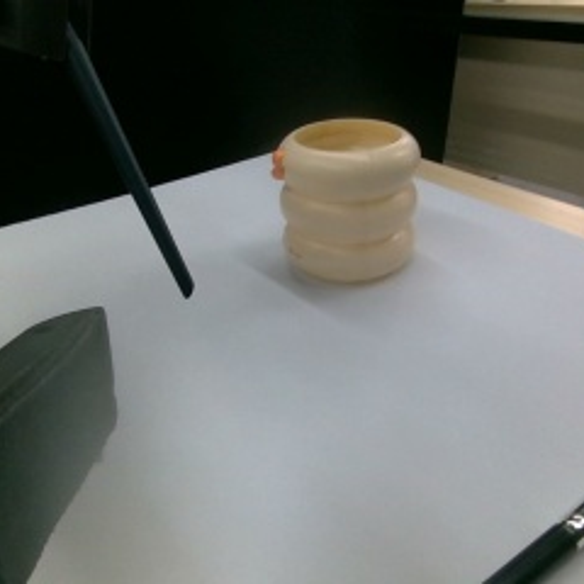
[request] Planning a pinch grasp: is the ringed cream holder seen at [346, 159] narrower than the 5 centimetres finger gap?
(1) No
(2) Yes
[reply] 1
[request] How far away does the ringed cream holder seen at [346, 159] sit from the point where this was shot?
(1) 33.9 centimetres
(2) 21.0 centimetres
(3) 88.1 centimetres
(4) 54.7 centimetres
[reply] 1
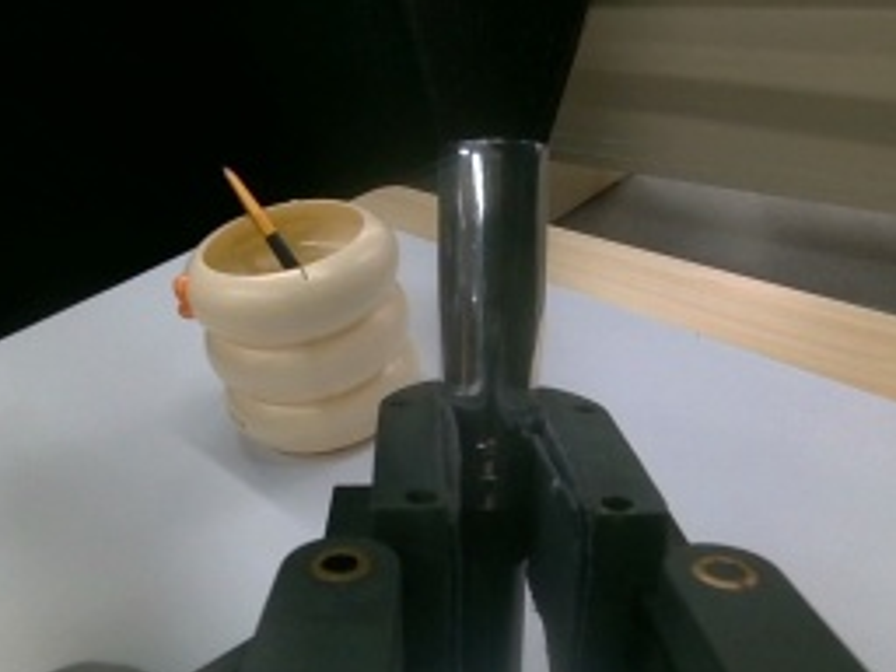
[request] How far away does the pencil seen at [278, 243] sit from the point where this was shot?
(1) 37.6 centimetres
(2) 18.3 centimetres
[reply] 1
